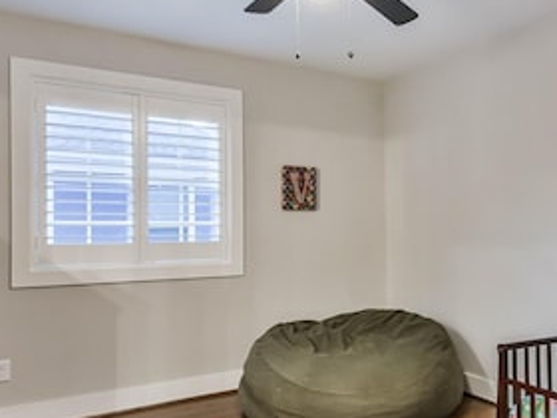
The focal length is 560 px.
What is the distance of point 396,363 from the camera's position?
3.25 m

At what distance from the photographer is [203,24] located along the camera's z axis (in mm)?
3695

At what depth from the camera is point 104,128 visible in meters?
3.91

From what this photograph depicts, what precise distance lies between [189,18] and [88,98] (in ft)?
2.76

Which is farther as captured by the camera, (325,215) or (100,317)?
(325,215)

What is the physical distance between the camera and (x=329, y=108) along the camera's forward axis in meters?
4.61

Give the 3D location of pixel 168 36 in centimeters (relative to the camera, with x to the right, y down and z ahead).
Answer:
(-68, -112, 397)

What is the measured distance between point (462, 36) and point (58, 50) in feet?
8.32

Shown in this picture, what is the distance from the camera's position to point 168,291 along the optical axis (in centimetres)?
403

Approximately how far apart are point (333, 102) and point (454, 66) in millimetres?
1053

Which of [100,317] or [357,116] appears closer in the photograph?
[100,317]

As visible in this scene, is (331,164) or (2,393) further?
(331,164)

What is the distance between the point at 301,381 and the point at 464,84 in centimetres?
232

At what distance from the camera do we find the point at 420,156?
434 cm

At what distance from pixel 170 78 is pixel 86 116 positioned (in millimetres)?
597

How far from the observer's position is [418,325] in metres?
3.77

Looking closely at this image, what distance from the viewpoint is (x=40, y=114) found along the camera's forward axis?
3770 millimetres

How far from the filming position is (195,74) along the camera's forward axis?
13.7 feet

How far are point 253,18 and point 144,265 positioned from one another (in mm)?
1742

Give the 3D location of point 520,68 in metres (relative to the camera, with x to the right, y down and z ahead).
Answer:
(1.54, -0.89, 3.39)

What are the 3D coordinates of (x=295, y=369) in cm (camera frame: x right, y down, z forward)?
(12, 95, 331)
